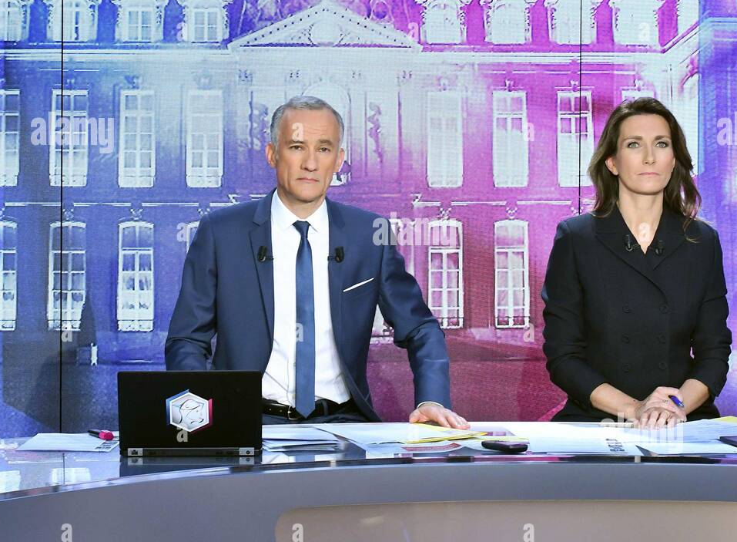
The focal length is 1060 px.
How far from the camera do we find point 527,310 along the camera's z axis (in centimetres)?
474

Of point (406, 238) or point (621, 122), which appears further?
point (406, 238)

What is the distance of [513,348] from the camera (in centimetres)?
475

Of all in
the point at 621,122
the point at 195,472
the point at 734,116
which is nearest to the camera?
the point at 195,472

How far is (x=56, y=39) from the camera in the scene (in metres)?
4.71

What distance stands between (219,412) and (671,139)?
1979 millimetres

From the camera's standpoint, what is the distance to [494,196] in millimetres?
4722

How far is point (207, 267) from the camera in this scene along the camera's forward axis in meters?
3.49

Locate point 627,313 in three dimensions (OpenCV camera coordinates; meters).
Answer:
(0.82, 0.13, 3.33)

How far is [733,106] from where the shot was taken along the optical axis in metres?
4.69

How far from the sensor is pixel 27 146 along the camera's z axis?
4697mm

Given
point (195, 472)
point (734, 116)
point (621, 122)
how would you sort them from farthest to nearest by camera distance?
point (734, 116)
point (621, 122)
point (195, 472)

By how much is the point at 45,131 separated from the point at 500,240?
205 centimetres

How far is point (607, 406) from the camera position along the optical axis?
10.3ft

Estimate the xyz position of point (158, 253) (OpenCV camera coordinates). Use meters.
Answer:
(-0.93, -0.08, 4.73)

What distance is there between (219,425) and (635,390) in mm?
1651

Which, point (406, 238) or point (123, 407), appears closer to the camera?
point (123, 407)

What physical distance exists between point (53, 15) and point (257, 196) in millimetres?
1193

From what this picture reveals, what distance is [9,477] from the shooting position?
1.97 metres

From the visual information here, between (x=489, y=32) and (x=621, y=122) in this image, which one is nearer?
(x=621, y=122)

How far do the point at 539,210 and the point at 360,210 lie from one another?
1.34m

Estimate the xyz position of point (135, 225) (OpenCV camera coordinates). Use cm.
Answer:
(-102, -20, 471)

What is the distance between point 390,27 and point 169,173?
46.0 inches
